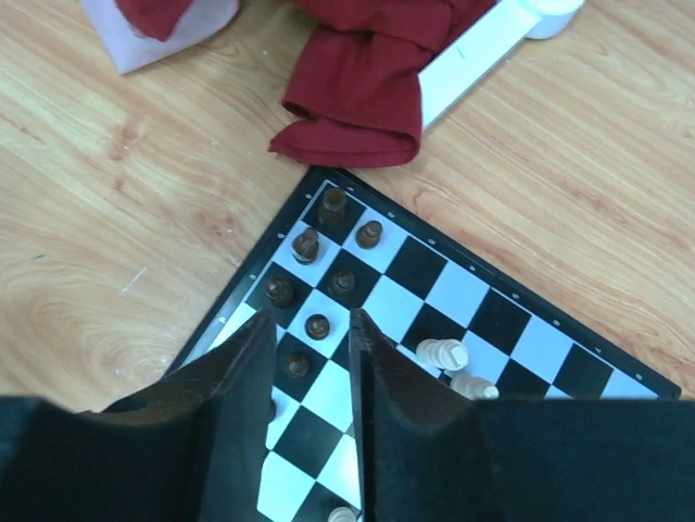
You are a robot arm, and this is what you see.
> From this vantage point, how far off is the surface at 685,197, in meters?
Around 0.352m.
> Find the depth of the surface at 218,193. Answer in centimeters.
Around 31.3cm.
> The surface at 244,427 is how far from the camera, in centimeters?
Around 9.0cm.
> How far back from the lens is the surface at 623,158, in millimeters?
Around 352mm.
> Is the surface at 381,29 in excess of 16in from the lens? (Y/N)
N.
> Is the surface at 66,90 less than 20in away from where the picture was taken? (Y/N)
Y.
